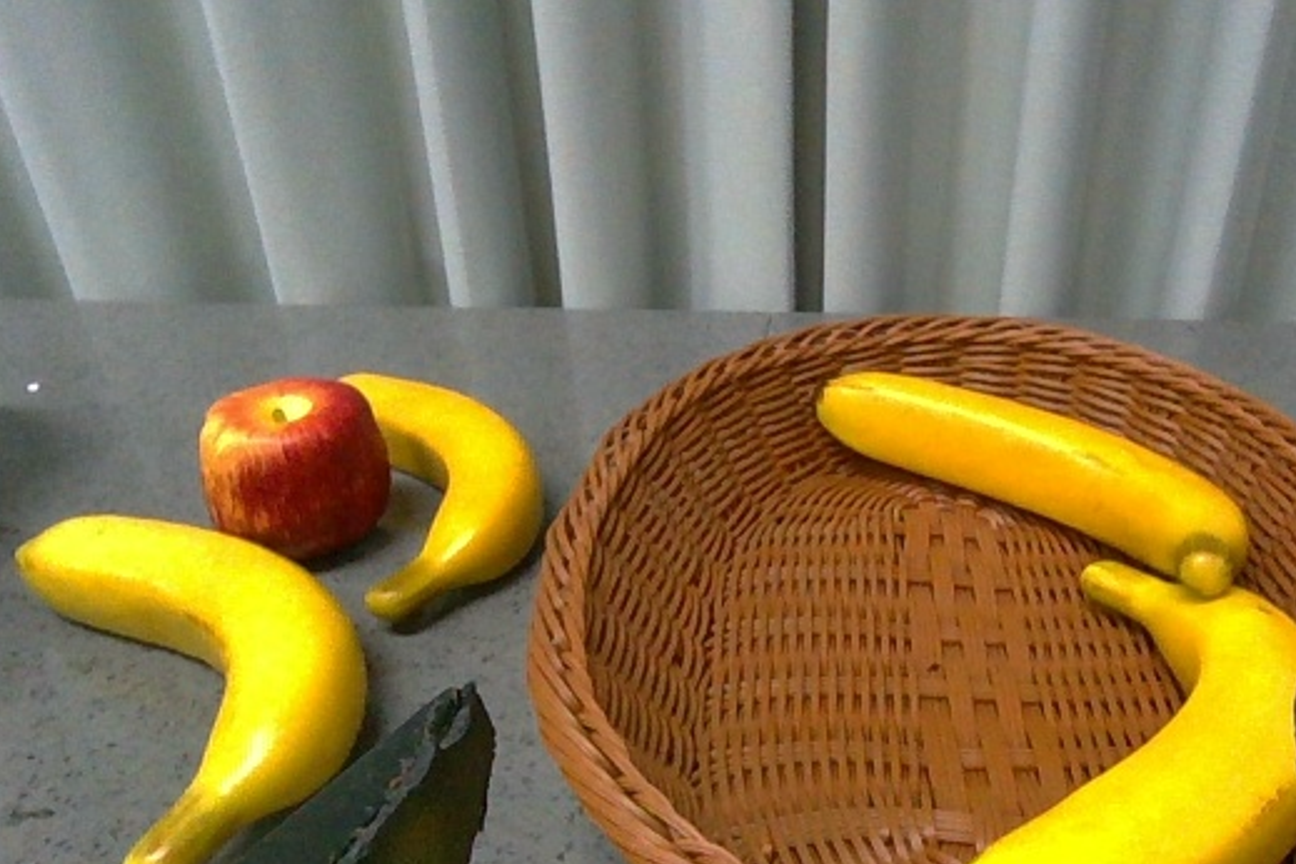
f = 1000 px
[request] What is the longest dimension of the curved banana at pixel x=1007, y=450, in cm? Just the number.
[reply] 17.0
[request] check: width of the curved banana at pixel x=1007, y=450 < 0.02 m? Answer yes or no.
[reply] no
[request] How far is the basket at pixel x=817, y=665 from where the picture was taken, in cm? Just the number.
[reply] 32.4
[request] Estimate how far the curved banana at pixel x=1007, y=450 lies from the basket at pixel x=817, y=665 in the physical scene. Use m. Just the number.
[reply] 0.118
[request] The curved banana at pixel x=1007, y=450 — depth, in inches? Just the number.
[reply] 15.0
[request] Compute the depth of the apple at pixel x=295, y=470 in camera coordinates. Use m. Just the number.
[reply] 0.368
